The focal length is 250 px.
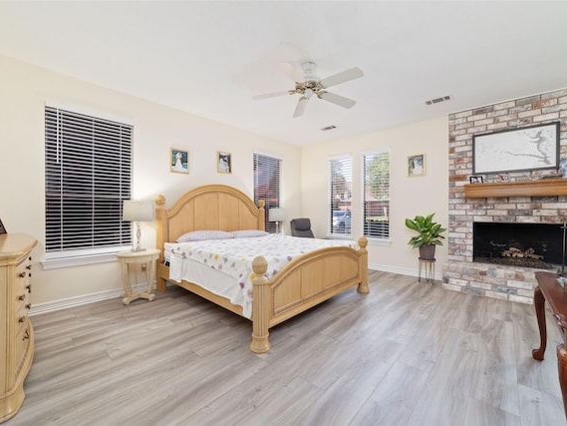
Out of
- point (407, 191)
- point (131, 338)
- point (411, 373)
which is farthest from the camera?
point (407, 191)

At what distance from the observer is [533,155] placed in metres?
3.41

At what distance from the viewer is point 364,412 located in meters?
1.48

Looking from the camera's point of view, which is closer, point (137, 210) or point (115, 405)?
point (115, 405)

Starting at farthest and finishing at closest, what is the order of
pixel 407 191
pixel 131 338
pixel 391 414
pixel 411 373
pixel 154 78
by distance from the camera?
1. pixel 407 191
2. pixel 154 78
3. pixel 131 338
4. pixel 411 373
5. pixel 391 414

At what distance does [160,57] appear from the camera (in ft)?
8.50

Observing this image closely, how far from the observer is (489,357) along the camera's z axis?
2.01 metres

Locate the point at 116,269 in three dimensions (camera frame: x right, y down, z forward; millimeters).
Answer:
(-2275, 772, 3346)

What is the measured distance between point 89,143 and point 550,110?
6111 millimetres

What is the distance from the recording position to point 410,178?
4.55 meters

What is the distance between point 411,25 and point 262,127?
303 cm

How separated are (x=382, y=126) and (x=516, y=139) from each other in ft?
6.39

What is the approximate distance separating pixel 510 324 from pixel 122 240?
4.82 metres

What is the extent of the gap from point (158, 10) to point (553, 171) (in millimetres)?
4927

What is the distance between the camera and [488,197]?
362 cm

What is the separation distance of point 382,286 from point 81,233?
428 centimetres

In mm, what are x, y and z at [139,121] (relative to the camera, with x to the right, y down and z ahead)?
(-2086, -1323, 3555)

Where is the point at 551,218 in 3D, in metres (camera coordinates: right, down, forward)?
(3.59, 0.08, 3.29)

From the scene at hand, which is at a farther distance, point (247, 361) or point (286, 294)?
point (286, 294)

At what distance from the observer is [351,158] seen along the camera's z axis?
5380 millimetres

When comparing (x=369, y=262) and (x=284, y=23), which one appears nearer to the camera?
(x=284, y=23)

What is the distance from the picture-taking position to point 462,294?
3.54 metres

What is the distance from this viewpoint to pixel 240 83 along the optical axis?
3.10 meters
